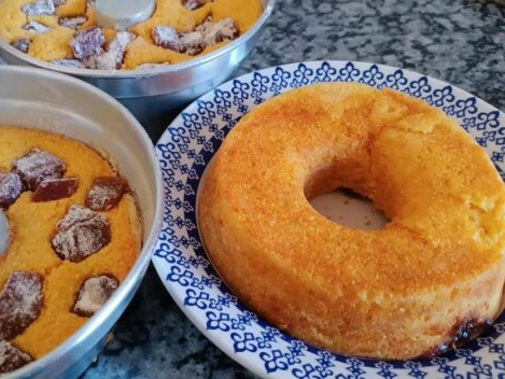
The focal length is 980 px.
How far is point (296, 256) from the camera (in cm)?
53.3
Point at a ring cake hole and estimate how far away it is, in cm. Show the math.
Pixel: (349, 209)
Edges: (310, 198), (387, 222)
Span in pixels = √((387 − 310)² + (222 − 198)²) = 81 px
Physical span ≈ 5.0 cm
Distance = focal length × physical span ÷ span in pixels = 980 × 5.0 ÷ 81 = 60.5 cm
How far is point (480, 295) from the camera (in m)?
0.527
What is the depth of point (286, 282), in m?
0.531
